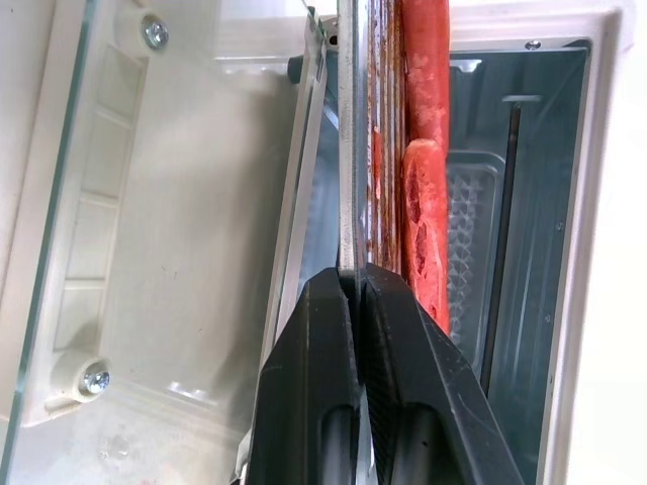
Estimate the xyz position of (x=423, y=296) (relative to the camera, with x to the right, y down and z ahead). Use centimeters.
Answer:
(3.6, 1.8, 13.6)

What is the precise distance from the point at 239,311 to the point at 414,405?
0.720ft

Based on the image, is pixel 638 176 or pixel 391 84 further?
pixel 638 176

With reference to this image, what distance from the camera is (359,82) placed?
3.07 inches

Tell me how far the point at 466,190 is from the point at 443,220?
9.00 inches

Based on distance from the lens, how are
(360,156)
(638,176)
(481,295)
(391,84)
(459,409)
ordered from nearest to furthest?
1. (459,409)
2. (360,156)
3. (391,84)
4. (638,176)
5. (481,295)

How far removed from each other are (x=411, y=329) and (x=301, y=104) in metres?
0.17

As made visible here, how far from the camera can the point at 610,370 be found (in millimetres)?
175

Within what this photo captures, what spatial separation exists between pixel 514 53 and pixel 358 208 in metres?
0.19

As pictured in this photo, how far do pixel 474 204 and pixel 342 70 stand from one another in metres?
0.29

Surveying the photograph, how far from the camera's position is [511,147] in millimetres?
288

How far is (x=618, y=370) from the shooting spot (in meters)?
0.17

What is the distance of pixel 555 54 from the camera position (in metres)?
0.20

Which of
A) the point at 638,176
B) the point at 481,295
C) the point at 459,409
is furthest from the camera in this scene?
the point at 481,295

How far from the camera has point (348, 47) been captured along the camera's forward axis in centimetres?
7.6

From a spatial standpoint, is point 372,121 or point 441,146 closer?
point 372,121

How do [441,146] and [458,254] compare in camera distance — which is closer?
[441,146]

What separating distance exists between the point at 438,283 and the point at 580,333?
0.09 m

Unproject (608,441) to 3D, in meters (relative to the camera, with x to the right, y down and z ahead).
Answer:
(0.129, 0.088, 0.175)

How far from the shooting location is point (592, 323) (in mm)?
176

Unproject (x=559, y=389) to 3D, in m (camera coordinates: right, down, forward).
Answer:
(0.109, 0.066, 0.178)

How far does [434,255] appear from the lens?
0.437 feet

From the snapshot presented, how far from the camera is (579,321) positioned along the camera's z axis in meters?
0.18
